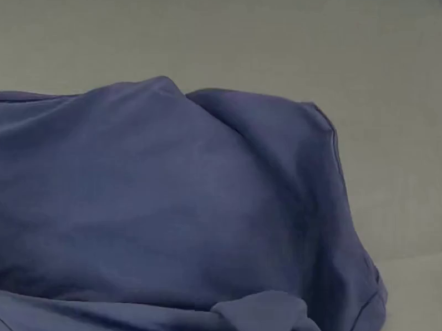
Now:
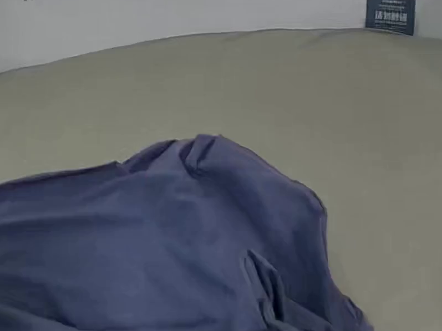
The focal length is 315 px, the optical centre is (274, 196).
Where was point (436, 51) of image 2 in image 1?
out of view
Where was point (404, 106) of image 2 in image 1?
out of view
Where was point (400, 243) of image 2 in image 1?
out of view
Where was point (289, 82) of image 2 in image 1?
[316, 39]
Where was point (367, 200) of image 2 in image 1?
[409, 278]
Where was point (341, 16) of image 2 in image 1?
out of view
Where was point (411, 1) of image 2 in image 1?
out of view
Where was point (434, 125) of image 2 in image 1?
out of view
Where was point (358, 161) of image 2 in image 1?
[405, 199]
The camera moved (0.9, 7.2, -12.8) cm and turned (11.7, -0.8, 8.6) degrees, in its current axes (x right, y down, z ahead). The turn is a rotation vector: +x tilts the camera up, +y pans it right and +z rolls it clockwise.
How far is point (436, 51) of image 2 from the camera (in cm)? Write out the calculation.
Same point in image 1: out of view, so can't triangulate
Depth by eye ≈ 70.1 cm
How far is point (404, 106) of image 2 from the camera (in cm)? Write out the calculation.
Same point in image 1: out of view, so can't triangulate
Depth by eye ≈ 45.2 cm
